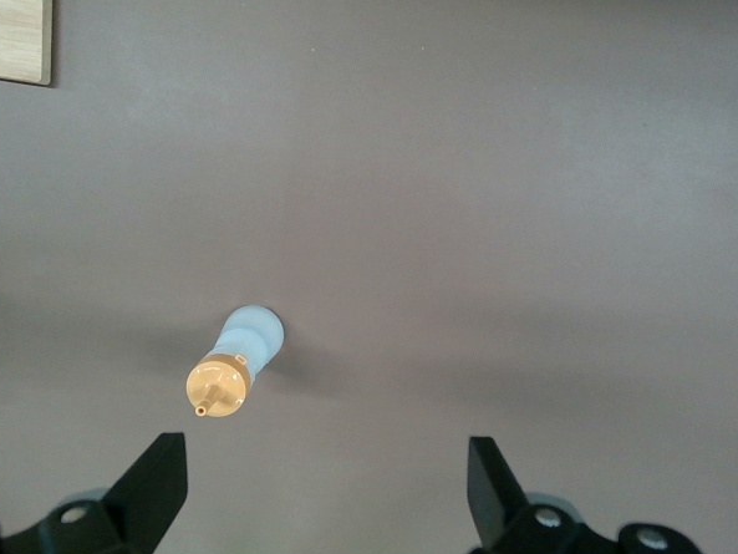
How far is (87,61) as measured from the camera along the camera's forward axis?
1.674 feet

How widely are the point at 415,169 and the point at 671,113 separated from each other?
29.3 centimetres

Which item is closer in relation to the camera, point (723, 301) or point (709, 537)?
point (723, 301)

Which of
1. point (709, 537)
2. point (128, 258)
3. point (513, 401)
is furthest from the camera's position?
point (709, 537)

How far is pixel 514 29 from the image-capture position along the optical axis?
51.3 cm

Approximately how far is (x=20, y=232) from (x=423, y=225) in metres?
0.466

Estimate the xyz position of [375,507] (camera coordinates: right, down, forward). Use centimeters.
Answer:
(0.8, 30.0, 62.9)

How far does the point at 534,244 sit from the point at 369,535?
1.421 feet

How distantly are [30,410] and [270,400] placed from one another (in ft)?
0.987

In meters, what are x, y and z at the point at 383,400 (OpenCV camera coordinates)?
(0.018, 0.152, 0.598)

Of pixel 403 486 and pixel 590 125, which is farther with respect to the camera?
pixel 403 486

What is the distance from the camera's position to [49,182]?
536 mm

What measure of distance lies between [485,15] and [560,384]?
1.431 ft

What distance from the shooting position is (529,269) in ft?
1.864

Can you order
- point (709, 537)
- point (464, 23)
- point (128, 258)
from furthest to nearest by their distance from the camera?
point (709, 537) > point (128, 258) > point (464, 23)

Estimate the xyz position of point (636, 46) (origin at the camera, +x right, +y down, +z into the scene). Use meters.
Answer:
(0.291, -0.251, 0.520)

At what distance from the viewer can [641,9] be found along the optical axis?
0.512 meters

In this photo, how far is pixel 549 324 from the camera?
1.911 ft

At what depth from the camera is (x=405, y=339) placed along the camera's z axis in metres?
0.583

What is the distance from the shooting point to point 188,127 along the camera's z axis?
52.7 centimetres

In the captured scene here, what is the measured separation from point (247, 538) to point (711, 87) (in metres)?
0.782

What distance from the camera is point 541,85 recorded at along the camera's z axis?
20.70 inches

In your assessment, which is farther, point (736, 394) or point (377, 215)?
point (736, 394)
